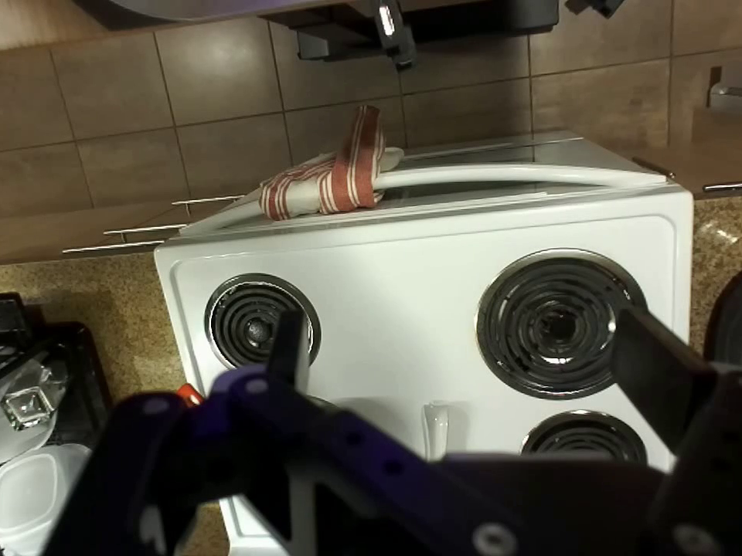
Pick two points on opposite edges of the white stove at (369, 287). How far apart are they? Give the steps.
Physical size: about 74.6 cm
Opposite edges: (161, 277), (688, 304)
Size in pixels = sqrt((688 - 161)^2 + (304 - 277)^2) = 528 px
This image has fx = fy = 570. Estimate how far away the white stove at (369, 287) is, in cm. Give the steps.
Depth = focal length * physical size / size in pixels = 570 * 74.6 / 528 = 80.5 cm
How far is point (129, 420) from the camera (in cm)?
10.4
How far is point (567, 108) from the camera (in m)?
1.51
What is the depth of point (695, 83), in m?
1.45
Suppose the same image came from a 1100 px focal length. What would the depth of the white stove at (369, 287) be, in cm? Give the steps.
Depth = focal length * physical size / size in pixels = 1100 * 74.6 / 528 = 155.4 cm
